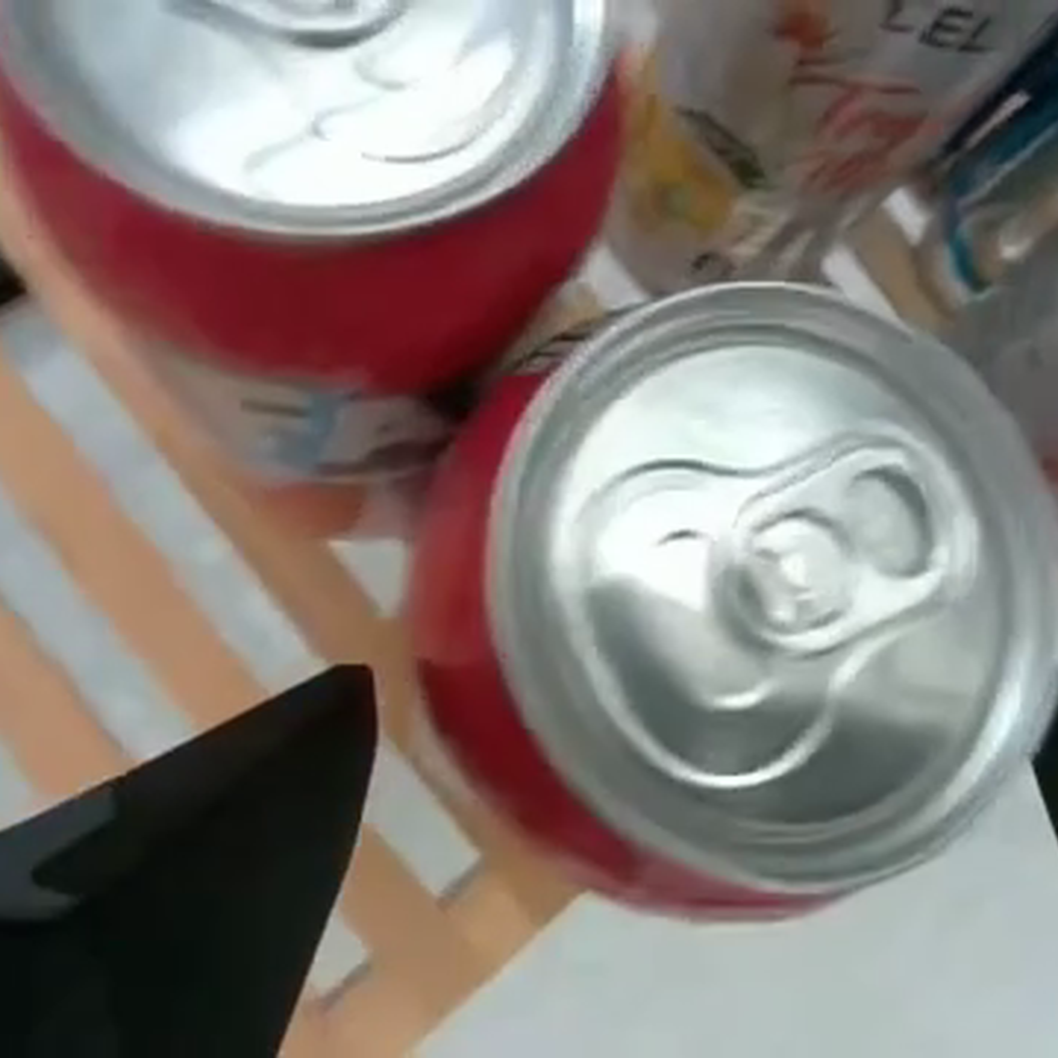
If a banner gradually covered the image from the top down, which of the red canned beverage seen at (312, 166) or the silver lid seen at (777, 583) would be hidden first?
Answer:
the red canned beverage
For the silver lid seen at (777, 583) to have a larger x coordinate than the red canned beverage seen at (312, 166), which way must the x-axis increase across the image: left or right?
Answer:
right
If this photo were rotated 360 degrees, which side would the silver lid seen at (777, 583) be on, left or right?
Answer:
right
